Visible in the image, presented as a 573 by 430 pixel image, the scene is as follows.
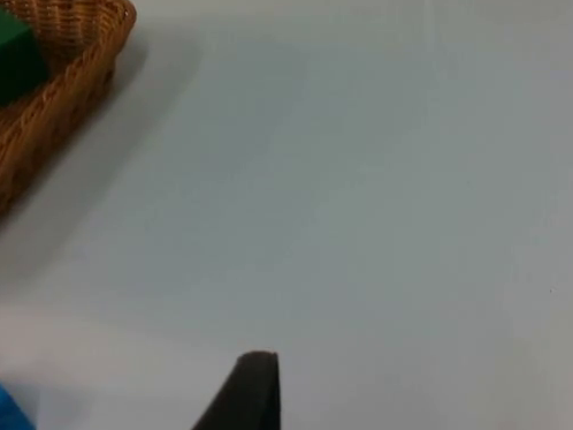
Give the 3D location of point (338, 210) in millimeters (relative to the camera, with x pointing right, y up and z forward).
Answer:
(38, 3, 501)

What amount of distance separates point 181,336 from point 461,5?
415 mm

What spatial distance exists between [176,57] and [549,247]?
349 mm

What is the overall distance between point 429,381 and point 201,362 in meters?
0.137

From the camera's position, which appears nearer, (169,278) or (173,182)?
(169,278)

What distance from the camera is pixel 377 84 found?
0.587m

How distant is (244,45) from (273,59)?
0.033 m

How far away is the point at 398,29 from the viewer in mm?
634

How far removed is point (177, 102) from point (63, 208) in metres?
0.132

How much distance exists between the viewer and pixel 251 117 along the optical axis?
0.566 m

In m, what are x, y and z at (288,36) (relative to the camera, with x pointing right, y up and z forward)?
(0.002, 0.161, 0.632)

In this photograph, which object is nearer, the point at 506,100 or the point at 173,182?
the point at 173,182

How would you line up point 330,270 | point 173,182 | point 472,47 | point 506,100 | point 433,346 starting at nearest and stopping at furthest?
1. point 433,346
2. point 330,270
3. point 173,182
4. point 506,100
5. point 472,47

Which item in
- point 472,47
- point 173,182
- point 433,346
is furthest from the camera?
point 472,47

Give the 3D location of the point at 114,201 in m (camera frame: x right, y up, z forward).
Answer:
(-0.124, 0.010, 0.514)

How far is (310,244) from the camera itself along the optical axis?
483 millimetres

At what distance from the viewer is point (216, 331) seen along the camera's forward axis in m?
0.442

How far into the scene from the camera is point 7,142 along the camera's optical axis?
0.463 metres

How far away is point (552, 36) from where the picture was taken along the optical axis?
0.621 m

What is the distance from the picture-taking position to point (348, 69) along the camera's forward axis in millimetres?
600

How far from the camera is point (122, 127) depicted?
563 mm

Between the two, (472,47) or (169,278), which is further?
(472,47)

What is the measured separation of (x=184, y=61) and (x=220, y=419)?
549 mm
